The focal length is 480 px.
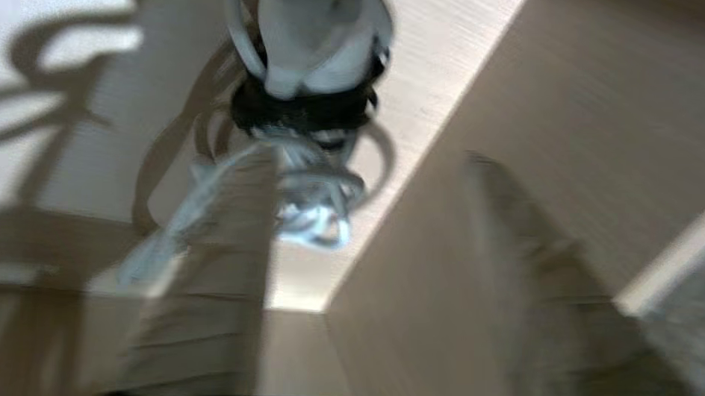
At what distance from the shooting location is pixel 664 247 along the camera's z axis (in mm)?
142

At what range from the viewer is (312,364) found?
0.867 feet

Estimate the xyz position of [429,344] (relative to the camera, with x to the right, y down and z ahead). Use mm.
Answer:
(34, 65, 215)

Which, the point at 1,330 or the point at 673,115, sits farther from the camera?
the point at 1,330

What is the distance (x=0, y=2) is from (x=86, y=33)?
2.5 cm

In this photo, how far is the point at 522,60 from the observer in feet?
0.642

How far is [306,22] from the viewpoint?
5.15 inches

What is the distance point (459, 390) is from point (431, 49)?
0.142 metres

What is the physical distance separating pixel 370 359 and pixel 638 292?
137mm

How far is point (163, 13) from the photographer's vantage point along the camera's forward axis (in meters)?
0.159

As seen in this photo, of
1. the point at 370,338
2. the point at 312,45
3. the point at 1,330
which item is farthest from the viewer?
the point at 370,338

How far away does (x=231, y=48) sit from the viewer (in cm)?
17.5

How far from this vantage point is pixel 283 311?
0.923 ft

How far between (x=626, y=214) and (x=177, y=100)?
0.530 ft

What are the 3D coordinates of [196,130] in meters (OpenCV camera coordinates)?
(-0.064, -0.027, 0.191)

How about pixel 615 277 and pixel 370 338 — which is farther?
pixel 370 338

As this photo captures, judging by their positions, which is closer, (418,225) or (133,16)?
(133,16)

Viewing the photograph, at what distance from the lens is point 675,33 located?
0.149 metres

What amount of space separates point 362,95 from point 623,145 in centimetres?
8.6

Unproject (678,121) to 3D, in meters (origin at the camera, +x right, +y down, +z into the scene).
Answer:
(0.097, -0.023, 0.145)

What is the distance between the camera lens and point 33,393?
191 millimetres

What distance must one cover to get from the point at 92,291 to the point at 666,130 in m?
0.245

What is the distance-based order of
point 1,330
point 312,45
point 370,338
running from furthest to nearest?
1. point 370,338
2. point 1,330
3. point 312,45
